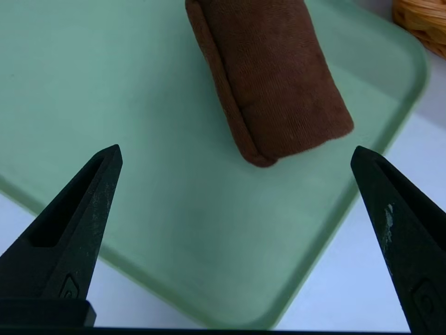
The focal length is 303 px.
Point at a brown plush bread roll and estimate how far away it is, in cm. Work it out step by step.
Position in the image: (270, 79)
Opposite edges: (216, 87), (319, 46)
Apparent size = √((319 - 216)² + (87 - 46)²) = 111 px
Physical size ≈ 6.8 cm
Distance from the camera = focal length × physical size / apparent size = 303 × 6.8 / 111 = 18.6 cm
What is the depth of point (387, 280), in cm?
23.3
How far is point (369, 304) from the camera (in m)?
0.234
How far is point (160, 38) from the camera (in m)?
0.246
